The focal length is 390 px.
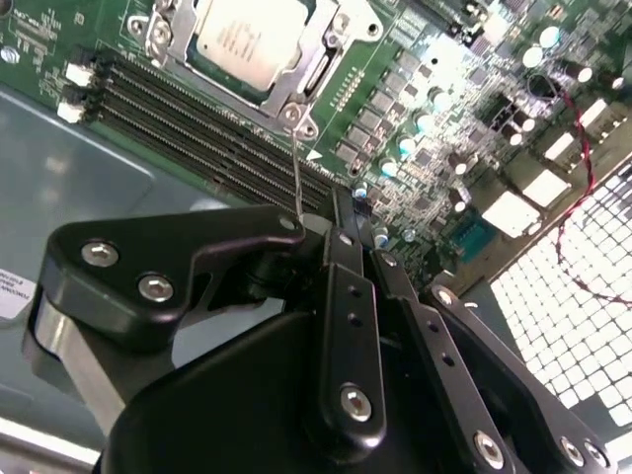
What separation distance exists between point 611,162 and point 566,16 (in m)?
0.066

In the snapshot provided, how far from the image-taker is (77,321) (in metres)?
0.069

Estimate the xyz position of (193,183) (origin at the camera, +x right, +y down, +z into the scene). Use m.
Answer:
(-0.069, -0.030, 0.222)

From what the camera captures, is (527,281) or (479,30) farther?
(527,281)

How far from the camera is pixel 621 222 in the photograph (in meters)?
0.152

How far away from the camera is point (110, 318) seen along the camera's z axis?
6.7 centimetres

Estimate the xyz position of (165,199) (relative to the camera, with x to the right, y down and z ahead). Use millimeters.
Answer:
(-79, -19, 207)

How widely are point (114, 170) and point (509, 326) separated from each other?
20.9 centimetres

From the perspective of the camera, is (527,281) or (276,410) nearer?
(276,410)

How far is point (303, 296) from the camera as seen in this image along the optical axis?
10.6 centimetres

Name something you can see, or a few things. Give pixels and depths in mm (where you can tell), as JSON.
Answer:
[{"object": "cpu cover", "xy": [317, 70], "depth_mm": 182}, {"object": "thin wire locking lever", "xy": [296, 163]}]

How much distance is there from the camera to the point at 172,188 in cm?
21.6

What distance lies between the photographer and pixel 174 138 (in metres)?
0.208

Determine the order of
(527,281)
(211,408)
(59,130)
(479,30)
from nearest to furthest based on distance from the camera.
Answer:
(211,408) < (479,30) < (527,281) < (59,130)

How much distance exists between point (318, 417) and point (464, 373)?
38mm

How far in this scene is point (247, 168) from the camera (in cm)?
21.5

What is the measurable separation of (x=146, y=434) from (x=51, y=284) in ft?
0.110

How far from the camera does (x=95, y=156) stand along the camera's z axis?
0.202 meters
